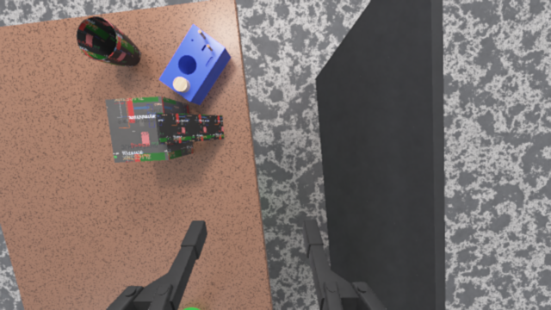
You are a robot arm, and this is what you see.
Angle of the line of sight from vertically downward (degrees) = 7
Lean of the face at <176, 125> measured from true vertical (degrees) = 32
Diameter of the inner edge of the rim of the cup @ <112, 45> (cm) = 7.8
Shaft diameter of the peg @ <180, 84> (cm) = 2.9
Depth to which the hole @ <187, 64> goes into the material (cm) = 4.7
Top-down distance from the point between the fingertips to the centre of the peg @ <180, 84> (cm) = 24.6
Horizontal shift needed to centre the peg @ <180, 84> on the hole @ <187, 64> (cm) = 4.4
